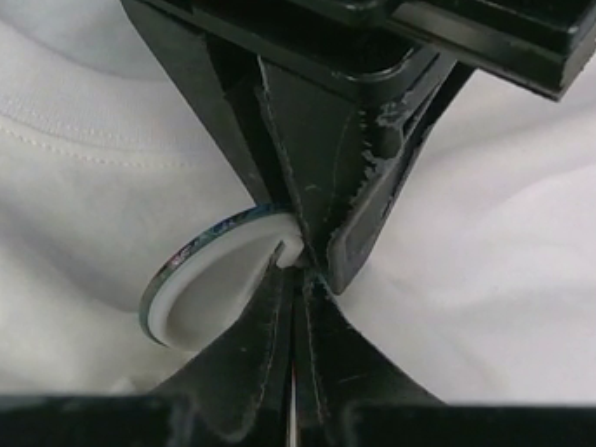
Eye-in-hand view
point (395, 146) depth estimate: 0.087 m
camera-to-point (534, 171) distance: 0.207 m
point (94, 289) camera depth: 0.152 m
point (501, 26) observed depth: 0.063 m
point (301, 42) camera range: 0.079 m
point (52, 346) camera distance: 0.141 m
